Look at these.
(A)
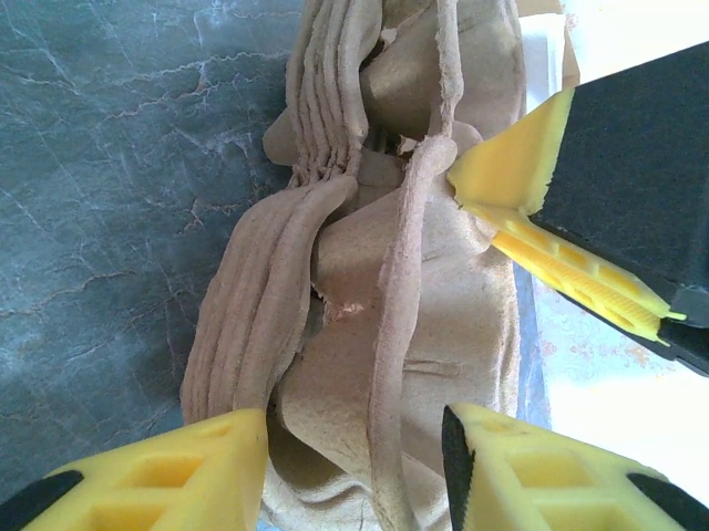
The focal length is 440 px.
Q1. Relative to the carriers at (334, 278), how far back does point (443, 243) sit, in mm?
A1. 20

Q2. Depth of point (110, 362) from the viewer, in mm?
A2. 142

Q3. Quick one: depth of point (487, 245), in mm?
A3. 147

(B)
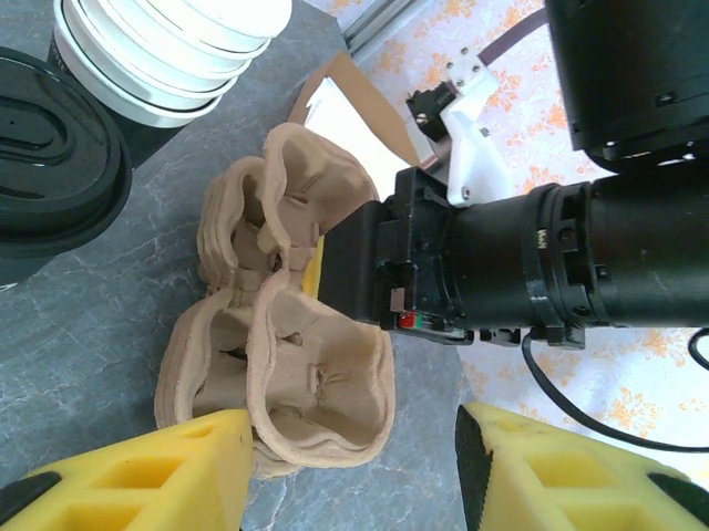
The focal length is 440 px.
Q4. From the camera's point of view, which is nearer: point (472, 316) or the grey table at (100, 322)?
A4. point (472, 316)

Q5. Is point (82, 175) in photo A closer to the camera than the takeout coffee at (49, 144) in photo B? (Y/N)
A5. Y.

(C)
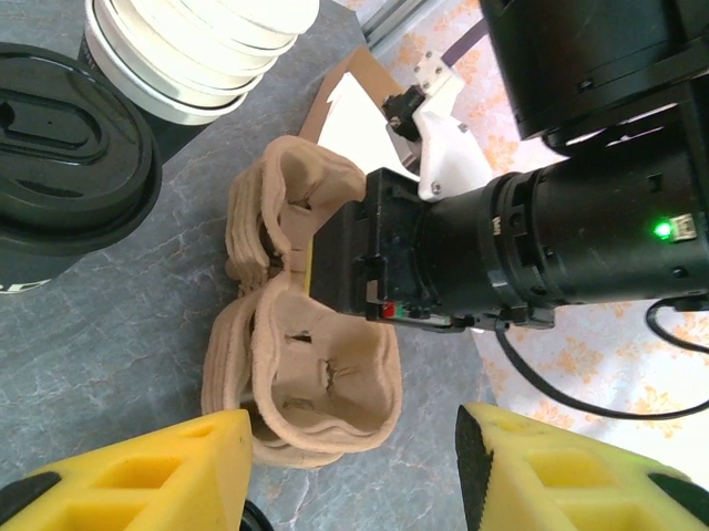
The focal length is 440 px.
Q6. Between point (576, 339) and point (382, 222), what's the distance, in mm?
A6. 452

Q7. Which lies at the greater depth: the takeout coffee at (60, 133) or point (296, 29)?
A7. point (296, 29)

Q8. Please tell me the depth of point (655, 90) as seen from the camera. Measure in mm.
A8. 125

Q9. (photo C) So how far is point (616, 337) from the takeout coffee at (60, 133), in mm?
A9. 562

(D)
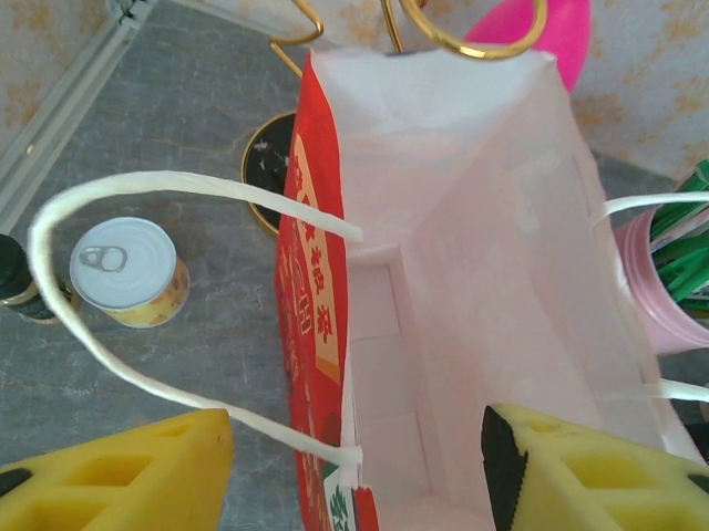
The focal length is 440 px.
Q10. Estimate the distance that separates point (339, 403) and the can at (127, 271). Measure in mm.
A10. 251

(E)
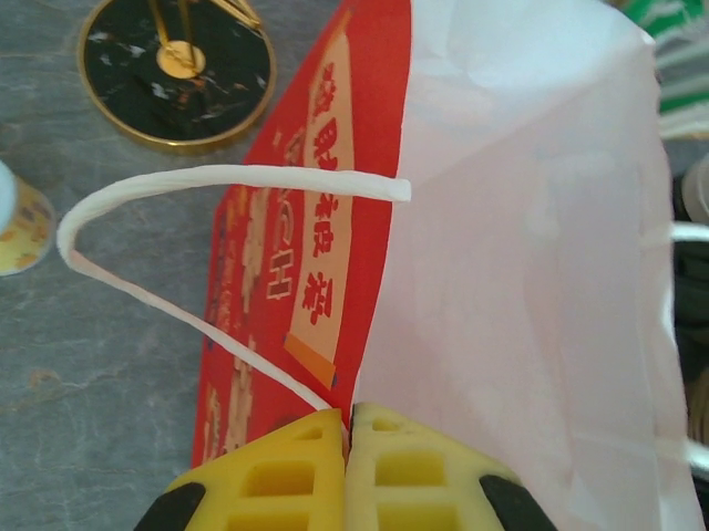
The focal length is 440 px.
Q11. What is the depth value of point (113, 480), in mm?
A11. 311

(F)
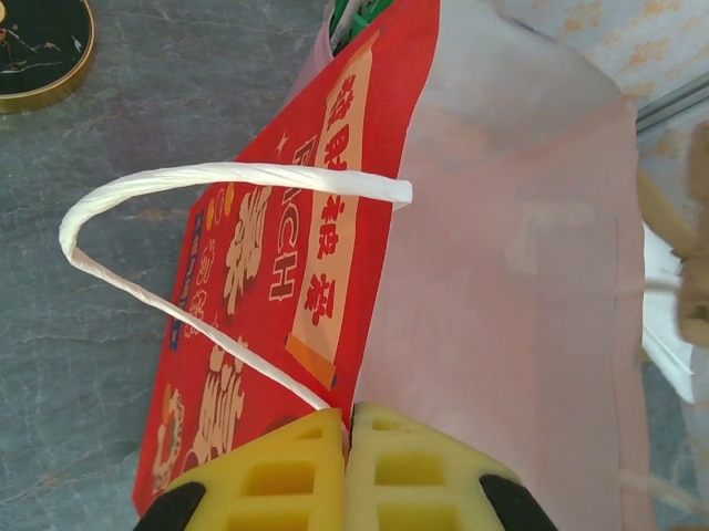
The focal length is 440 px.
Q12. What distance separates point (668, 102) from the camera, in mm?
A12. 723

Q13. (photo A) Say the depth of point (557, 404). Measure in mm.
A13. 502

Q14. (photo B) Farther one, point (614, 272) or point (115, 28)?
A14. point (115, 28)

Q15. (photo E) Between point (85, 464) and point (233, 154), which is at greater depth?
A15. point (233, 154)

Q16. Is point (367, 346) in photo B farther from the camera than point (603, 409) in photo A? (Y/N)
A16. N.

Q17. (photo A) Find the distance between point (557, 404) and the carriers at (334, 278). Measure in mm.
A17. 482

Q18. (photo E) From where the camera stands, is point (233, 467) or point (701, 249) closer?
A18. point (233, 467)

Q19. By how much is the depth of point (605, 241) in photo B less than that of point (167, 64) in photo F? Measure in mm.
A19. 269

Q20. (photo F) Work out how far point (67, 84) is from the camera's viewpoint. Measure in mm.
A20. 355

